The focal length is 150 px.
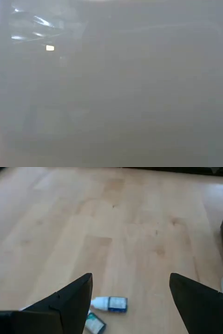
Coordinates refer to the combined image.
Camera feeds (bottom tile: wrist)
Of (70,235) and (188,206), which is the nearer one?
(70,235)

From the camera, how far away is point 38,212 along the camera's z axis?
31.8 centimetres

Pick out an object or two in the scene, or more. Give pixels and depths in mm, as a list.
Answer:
- dark green-labelled packet [93, 323]: 170 mm
- white bottle [109, 303]: 185 mm

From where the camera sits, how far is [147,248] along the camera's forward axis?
0.258 m

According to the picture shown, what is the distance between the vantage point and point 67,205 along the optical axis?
333mm

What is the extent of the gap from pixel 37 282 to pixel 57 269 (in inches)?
1.30

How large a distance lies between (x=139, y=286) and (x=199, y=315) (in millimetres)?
144

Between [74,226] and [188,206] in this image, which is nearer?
[74,226]

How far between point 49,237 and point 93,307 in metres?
0.153

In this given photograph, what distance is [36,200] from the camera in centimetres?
34.4

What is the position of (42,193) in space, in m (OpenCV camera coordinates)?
(-0.163, -0.135, 0.361)

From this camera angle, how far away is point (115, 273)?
0.228 meters

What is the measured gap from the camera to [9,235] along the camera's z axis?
10.99 inches

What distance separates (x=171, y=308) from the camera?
19.6cm

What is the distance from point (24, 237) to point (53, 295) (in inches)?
9.64

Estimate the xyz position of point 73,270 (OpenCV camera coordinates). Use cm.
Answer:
(-5.8, 3.1, 23.2)

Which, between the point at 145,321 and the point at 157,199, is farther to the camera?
the point at 157,199

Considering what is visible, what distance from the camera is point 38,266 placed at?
9.39 inches
